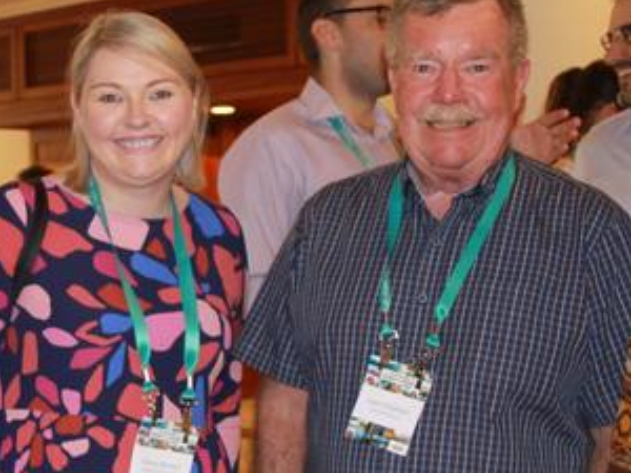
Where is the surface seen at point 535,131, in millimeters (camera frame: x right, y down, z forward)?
(516, -247, 3379)

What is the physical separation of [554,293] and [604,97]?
6.24ft

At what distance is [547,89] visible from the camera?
4.33 metres

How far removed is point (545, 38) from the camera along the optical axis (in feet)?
14.2

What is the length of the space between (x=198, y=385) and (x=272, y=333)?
252 millimetres

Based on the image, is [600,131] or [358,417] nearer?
[358,417]

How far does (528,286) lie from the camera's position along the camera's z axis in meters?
2.22

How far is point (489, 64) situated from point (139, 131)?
57cm

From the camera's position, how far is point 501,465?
2.19 m

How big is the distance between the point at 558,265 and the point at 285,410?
53 cm

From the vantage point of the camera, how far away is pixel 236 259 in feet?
7.72

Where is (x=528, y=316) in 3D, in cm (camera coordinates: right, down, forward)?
(33, 12, 221)

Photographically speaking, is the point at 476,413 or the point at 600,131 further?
the point at 600,131

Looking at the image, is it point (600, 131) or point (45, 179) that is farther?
point (600, 131)

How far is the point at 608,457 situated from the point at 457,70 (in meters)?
0.65

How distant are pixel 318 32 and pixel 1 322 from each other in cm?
167

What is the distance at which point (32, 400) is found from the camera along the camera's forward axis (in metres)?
2.10

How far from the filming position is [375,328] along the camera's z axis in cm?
225

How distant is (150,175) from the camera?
2.19m

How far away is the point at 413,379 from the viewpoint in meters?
2.19

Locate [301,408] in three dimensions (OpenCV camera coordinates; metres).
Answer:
(-0.02, 0.29, 2.42)
